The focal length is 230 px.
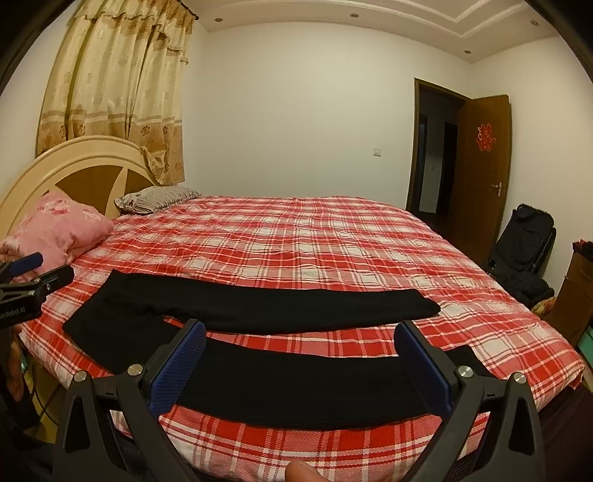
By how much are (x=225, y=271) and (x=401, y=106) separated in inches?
101.68

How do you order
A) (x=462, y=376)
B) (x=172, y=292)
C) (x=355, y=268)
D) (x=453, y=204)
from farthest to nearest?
1. (x=453, y=204)
2. (x=355, y=268)
3. (x=172, y=292)
4. (x=462, y=376)

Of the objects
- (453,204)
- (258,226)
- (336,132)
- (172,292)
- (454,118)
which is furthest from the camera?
(454,118)

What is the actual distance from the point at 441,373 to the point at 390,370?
264 millimetres

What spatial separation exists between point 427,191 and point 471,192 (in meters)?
1.782

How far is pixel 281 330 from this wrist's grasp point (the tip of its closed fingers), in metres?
0.293

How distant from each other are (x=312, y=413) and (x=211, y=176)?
8.426 ft

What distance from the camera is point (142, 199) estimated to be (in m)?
1.161

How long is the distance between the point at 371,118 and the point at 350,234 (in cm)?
191.0

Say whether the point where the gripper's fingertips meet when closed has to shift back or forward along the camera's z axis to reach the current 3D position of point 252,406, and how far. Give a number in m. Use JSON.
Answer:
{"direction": "forward", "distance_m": 0.124}

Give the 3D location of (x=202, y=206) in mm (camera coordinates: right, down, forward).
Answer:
(-587, -295, 1284)

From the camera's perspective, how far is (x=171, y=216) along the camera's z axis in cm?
106.5

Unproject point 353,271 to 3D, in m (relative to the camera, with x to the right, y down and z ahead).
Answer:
(0.151, 0.047, 0.625)

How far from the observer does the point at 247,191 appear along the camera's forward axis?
241.7cm

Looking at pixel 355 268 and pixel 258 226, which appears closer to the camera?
pixel 355 268

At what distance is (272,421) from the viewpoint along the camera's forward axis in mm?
237

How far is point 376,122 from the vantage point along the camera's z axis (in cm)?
208.7

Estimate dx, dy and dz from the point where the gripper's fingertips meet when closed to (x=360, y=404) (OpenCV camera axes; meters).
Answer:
(0.079, 0.161, 0.116)

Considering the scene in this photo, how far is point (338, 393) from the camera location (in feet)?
0.874

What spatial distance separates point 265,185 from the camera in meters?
2.387

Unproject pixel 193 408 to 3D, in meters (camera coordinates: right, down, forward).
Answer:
(-0.150, 0.219, 0.245)

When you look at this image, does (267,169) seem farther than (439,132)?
No

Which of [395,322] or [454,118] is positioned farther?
[454,118]

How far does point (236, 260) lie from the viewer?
0.673 meters

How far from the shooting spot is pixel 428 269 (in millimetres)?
641

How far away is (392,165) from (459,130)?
1280 millimetres

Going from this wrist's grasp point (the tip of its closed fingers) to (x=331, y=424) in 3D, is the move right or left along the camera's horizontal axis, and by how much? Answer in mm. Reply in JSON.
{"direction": "right", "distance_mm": 40}
